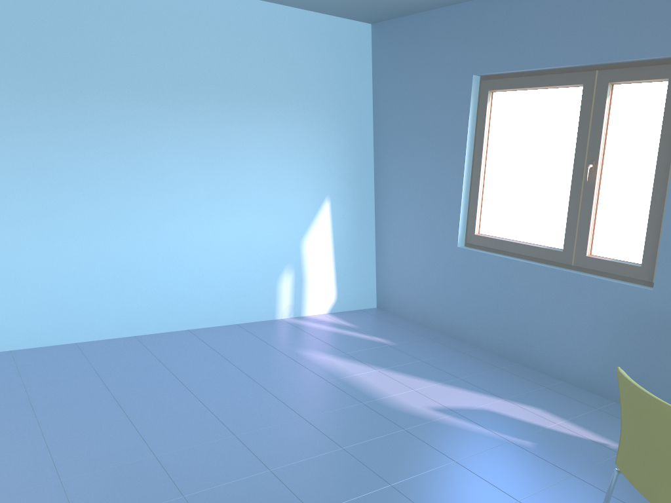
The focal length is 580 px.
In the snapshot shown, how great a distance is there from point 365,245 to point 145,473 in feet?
10.2

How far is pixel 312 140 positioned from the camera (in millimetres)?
4823

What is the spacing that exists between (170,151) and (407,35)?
215 cm

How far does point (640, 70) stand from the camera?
3283 mm

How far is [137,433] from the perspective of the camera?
109 inches

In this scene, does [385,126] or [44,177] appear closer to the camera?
[44,177]

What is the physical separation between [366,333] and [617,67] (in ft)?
8.15

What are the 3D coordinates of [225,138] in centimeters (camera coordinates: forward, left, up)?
(438, 83, 85)

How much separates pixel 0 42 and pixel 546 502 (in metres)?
3.88

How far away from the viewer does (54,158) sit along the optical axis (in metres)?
3.72

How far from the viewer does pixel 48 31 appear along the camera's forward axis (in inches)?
145

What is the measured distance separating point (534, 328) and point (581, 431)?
3.11 ft

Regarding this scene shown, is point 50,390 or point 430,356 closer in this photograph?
point 50,390

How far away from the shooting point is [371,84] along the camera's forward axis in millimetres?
5153

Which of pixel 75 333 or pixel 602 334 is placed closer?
pixel 602 334

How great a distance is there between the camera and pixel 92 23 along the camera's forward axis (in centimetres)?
381

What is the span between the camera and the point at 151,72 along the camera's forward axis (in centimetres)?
405

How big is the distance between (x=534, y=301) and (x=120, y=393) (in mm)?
2641

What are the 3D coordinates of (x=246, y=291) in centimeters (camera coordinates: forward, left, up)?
(457, 70, -32)

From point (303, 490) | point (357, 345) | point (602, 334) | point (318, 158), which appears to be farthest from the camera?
point (318, 158)

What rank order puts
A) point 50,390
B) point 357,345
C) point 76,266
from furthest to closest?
point 357,345
point 76,266
point 50,390

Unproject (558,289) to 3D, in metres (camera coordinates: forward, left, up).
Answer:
(3.73, -1.43, -0.24)

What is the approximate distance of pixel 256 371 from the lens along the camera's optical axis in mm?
3639
